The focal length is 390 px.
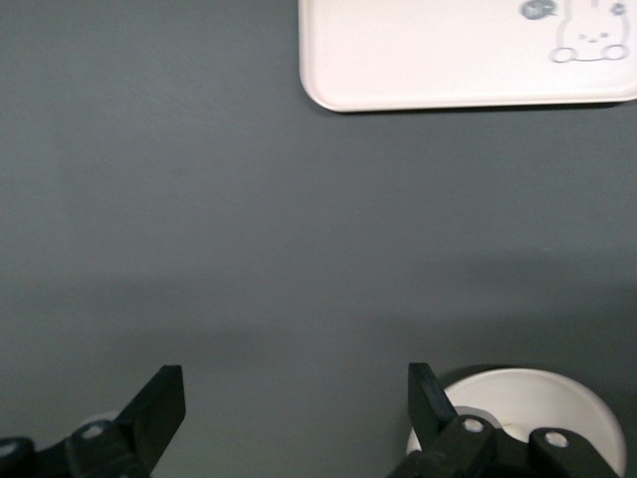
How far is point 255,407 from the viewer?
43.2 centimetres

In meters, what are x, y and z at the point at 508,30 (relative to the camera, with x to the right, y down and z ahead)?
(0.162, -0.185, 0.332)

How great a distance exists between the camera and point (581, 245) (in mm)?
359

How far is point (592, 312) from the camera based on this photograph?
369 mm

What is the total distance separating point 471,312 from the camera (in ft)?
1.258

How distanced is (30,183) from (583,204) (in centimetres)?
56.0

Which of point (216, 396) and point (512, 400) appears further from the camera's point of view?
point (216, 396)

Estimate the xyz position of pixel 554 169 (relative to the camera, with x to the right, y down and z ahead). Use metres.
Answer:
(0.213, -0.067, 0.350)

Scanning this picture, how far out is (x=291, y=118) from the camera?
369mm

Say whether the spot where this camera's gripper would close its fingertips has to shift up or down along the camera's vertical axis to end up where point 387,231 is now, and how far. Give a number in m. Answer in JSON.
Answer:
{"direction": "up", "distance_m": 0.074}

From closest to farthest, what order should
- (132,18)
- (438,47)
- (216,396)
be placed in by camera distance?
1. (438,47)
2. (132,18)
3. (216,396)

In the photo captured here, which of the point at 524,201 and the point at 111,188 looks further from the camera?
the point at 111,188

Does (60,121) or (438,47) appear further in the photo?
(60,121)

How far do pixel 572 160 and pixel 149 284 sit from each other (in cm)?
43.8

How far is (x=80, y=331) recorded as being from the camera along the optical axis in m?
0.441

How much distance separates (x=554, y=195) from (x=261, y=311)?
1.010 ft

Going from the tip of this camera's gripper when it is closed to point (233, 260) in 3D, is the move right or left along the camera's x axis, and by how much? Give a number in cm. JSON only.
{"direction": "left", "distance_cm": 8.2}

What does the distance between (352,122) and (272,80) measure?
0.087 meters

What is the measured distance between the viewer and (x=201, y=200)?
15.53 inches

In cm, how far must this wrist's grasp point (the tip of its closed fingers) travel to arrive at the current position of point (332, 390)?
27.2

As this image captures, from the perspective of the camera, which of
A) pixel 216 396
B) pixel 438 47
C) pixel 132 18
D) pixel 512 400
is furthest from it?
pixel 216 396

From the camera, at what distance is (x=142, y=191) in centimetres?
40.0

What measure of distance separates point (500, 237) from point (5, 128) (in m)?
0.519

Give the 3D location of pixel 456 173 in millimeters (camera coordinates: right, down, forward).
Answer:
(126, -65, 361)

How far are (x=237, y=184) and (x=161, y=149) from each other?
0.280ft

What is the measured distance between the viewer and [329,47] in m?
0.350

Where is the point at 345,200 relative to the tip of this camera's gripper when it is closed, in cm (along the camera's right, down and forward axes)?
(3.4, -10.4, 21.3)
